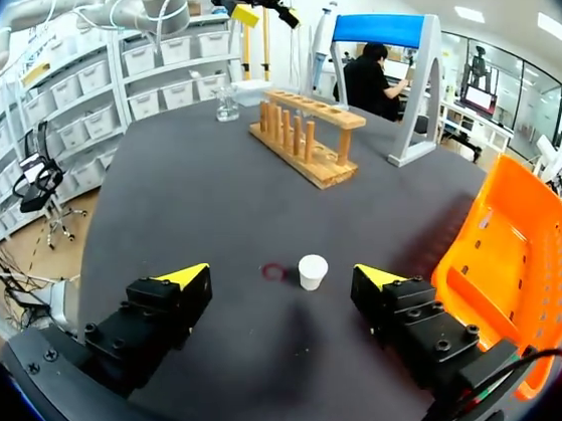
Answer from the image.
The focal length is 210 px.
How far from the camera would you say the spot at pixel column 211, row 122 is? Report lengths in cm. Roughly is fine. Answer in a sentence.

The spot at pixel column 211, row 122 is at a depth of 50 cm.

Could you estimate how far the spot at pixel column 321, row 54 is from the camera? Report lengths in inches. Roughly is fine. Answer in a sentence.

The camera sees the spot at pixel column 321, row 54 at a depth of 14 in.

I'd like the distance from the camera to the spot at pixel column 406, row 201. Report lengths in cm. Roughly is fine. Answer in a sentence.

The camera sees the spot at pixel column 406, row 201 at a depth of 24 cm.

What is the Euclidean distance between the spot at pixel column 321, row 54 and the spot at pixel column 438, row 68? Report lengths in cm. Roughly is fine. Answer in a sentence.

The estimated distance from the spot at pixel column 438, row 68 to the spot at pixel column 321, row 54 is 25 cm.

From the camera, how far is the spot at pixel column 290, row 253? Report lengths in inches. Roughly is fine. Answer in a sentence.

The distance from the camera to the spot at pixel column 290, row 253 is 8 in.

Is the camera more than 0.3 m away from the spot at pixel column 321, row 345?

no

